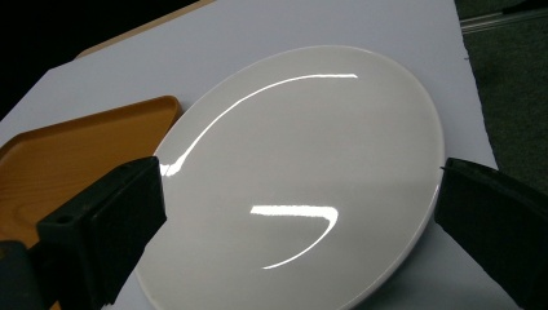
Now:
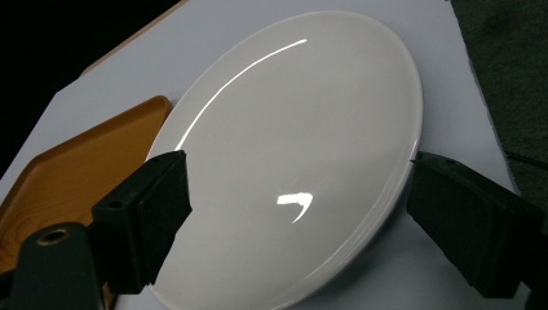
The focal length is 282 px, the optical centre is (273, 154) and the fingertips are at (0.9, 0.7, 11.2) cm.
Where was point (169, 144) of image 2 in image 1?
[178, 146]
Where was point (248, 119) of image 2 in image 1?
[262, 135]
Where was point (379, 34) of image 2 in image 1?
[402, 77]
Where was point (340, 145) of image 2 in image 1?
[356, 173]
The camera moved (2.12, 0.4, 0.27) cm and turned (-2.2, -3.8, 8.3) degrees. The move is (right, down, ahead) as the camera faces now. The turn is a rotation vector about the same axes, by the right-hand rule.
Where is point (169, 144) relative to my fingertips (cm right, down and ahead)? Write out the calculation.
Match in image 1: (178, 146)
Lens distortion: small
With the camera's turn undone = (178, 146) rotated by (2.2, 3.8, -8.3) degrees = (197, 148)
Disparity in x = 197 - 169 = 28 px
Pixels from centre = 197 - 273 = -76 px
Depth = (focal length * move right - pixels from centre * move ahead) / disparity = (282 * 2.12 - (-76) * 0.27) / 28 = (597.84 - (-20.52)) / 28 = 618.36 / 28 = 22.1 cm
Right of the camera = (x - centre x) * depth / focal length = (169 - 273) * 22.1 / 282 = -8.2 cm
Down from the camera = (y - centre y) * depth / focal length = (144 - 154) * 22.1 / 282 = -0.8 cm
From the fingertips = (right, down, depth) - fingertips = (-8.2, -0.8, 22.1) - (0.9, 0.7, 11.2) = (-9.1, -1.5, 10.9) cm
Between the fingers? no
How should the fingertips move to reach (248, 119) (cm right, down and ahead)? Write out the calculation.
Match in image 1: (262, 135)
Lens distortion: small
With the camera's turn undone = (262, 135) rotated by (2.2, 3.8, -8.3) degrees = (277, 125)
Disparity in x = 277 - 248 = 29 px
Pixels from centre = 277 - 273 = 4 px
Depth = (focal length * move right - pixels from centre * move ahead) / disparity = (282 * 2.12 - 4 * 0.27) / 29 = (597.84 - 1.08) / 29 = 596.76 / 29 = 20.6 cm
Right of the camera = (x - centre x) * depth / focal length = (248 - 273) * 20.6 / 282 = -1.8 cm
Down from the camera = (y - centre y) * depth / focal length = (119 - 154) * 20.6 / 282 = -2.6 cm
From the fingertips = (right, down, depth) - fingertips = (-1.8, -2.6, 20.6) - (0.9, 0.7, 11.2) = (-2.7, -3.3, 9.4) cm
Between the fingers? no
